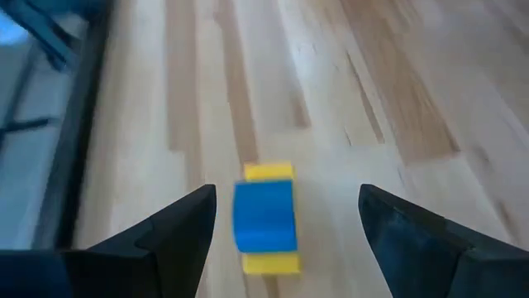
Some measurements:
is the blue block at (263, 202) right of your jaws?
no
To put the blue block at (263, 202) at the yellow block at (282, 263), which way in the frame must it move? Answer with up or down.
down
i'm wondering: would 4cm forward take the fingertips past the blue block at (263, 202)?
yes
